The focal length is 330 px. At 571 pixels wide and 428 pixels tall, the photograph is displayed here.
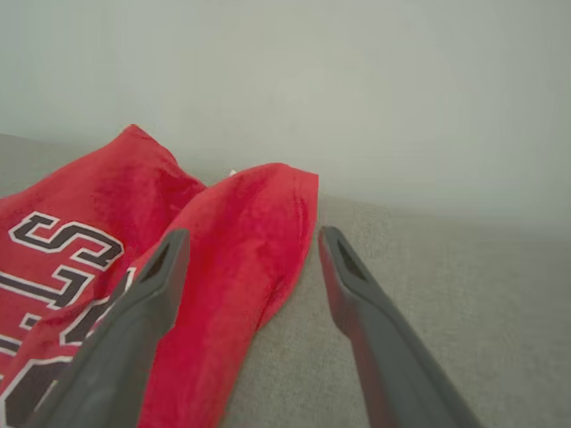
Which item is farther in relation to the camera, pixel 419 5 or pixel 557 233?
pixel 557 233

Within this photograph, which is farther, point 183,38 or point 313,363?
point 183,38

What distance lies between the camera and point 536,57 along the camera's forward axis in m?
0.337

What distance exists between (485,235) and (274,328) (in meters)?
0.215

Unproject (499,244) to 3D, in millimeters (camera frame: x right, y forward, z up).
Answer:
(186, 288, -26)

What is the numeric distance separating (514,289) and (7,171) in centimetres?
54.4

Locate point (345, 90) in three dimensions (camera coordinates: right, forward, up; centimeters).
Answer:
(7.3, 40.9, 15.0)

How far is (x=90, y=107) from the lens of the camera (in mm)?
529

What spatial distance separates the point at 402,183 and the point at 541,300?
242mm

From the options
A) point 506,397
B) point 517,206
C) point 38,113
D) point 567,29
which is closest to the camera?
point 506,397

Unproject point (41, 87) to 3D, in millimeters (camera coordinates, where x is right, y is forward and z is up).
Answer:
(-414, 534, 218)

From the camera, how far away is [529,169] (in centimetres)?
39.6

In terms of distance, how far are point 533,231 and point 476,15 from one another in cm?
27.4

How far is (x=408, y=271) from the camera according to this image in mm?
253

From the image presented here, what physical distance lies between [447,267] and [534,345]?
0.075 metres

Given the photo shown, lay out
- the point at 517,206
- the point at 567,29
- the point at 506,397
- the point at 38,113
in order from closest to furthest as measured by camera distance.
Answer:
the point at 506,397 → the point at 567,29 → the point at 517,206 → the point at 38,113

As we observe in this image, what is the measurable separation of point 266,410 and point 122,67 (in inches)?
19.65

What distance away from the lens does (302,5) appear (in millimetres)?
371

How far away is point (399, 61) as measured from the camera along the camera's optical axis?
37.5 centimetres

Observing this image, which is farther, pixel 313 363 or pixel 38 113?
pixel 38 113

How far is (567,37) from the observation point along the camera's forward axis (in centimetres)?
32.1

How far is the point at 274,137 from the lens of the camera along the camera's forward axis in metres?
0.468

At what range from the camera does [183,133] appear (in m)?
0.505
